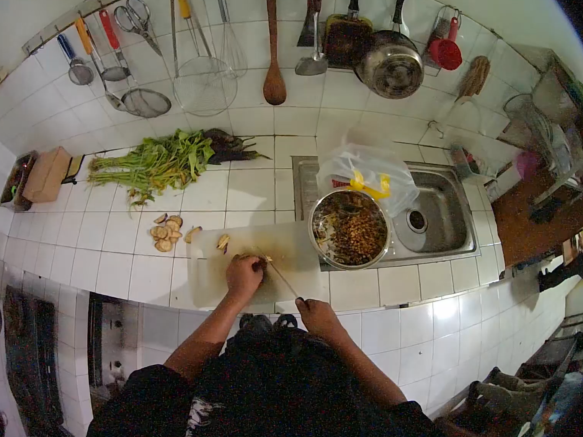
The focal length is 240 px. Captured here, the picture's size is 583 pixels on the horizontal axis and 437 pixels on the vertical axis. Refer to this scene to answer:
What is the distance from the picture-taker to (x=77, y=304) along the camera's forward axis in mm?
693

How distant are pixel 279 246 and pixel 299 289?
5.24 inches

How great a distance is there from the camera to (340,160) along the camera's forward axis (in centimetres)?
61.0

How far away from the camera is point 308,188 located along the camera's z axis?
754mm

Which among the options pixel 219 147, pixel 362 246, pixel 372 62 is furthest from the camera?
pixel 219 147

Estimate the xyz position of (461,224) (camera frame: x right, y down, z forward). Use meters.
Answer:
(0.692, 0.029, 0.773)

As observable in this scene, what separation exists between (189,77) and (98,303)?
1.229 metres

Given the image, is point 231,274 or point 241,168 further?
point 241,168

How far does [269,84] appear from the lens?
599 millimetres

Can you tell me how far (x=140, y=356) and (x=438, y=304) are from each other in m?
2.106

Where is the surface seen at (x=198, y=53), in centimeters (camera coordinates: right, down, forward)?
(-23.0, -43.5, 47.2)

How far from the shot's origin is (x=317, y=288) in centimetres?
62.7

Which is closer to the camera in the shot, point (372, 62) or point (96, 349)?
point (372, 62)

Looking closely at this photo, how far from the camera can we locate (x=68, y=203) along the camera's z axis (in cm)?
67.1

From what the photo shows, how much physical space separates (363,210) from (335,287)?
87.4 centimetres

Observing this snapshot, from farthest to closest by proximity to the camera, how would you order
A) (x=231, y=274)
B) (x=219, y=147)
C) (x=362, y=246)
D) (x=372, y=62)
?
(x=219, y=147) > (x=362, y=246) > (x=231, y=274) > (x=372, y=62)

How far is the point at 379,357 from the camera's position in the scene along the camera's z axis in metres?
1.326

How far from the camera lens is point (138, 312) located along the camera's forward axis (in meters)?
1.226

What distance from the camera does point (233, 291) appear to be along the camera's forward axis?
20.74 inches

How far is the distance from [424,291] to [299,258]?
1.432 ft

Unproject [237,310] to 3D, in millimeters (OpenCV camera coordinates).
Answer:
(-119, 209, 498)

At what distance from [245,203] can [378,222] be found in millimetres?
420
